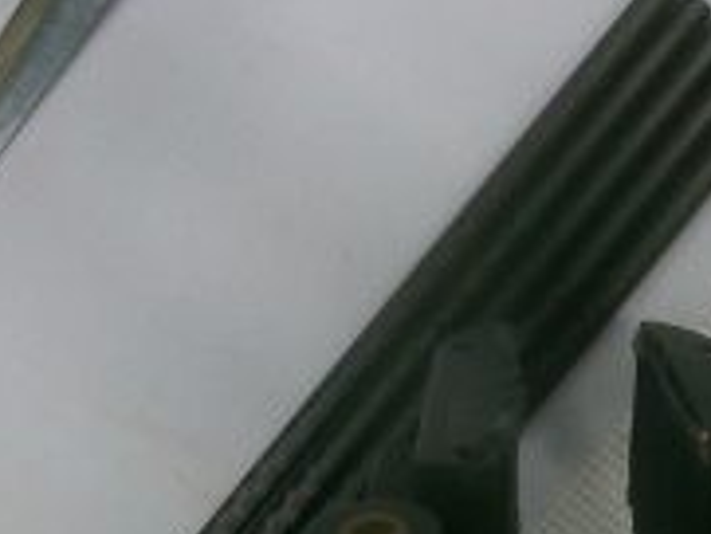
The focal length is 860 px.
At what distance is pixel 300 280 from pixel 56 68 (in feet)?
0.149

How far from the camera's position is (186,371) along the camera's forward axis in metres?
0.128

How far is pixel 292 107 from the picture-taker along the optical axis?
121mm

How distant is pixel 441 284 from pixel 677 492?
0.048 m

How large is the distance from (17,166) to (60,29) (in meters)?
0.021

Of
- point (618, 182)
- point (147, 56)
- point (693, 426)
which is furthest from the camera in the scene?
point (147, 56)

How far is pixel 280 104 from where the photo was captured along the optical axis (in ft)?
0.400

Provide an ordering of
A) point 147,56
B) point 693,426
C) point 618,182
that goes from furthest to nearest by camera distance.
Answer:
point 147,56
point 618,182
point 693,426

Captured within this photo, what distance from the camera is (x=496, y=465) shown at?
2.76 inches

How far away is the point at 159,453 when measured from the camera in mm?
130

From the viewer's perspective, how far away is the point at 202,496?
12.9 cm

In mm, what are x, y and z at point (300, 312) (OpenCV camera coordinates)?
(-7, 7, 123)

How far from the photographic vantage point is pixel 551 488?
11.4 centimetres

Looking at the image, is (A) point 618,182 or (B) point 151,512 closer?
(A) point 618,182

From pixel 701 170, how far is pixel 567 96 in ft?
0.064

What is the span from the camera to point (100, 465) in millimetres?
133

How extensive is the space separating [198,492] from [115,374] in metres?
0.021

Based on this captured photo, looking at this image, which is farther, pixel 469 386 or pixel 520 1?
pixel 520 1

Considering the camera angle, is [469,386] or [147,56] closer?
[469,386]

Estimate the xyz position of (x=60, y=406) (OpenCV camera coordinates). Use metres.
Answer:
(-0.043, 0.021, 0.134)

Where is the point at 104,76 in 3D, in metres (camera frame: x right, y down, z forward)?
(-0.034, -0.026, 0.129)

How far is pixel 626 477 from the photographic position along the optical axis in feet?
0.364

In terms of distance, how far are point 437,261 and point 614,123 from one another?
0.029m
